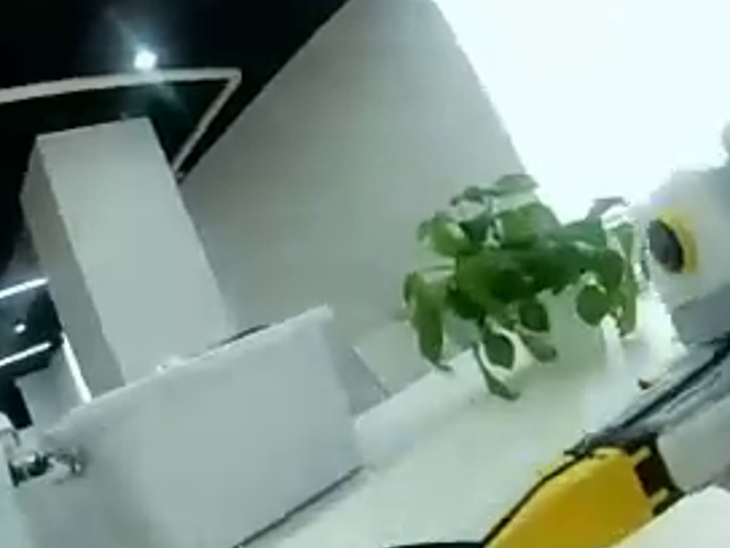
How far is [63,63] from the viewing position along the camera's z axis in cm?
263.8

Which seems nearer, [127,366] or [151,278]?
[127,366]

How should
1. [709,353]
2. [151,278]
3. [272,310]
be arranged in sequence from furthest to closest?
1. [272,310]
2. [151,278]
3. [709,353]

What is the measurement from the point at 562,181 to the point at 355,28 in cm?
148.2

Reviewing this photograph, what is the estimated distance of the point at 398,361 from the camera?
1507 mm

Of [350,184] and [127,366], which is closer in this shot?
[127,366]

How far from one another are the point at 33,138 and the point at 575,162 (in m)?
3.126

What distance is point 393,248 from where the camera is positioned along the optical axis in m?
3.299

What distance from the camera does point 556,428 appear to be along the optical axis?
0.612 meters

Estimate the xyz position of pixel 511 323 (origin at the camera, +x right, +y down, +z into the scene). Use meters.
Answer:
(0.234, 0.075, 0.884)

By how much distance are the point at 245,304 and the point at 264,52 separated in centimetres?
195.9

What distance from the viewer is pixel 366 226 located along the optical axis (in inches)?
134.26

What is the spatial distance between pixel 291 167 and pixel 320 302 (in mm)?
925

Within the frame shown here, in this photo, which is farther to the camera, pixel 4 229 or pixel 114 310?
pixel 4 229

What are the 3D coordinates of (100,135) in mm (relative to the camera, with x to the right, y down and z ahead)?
(-1508, -853, 2994)

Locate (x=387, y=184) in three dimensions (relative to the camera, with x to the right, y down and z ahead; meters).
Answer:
(0.135, -0.517, 3.231)

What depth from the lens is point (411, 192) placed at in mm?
3125

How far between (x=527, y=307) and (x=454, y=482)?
1.210 ft

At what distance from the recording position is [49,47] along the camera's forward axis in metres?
2.462

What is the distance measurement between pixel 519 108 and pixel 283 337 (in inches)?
87.99

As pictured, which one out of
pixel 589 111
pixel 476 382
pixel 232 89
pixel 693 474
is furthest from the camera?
pixel 232 89

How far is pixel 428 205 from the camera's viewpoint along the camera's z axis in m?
3.073

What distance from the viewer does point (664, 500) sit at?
0.493 feet
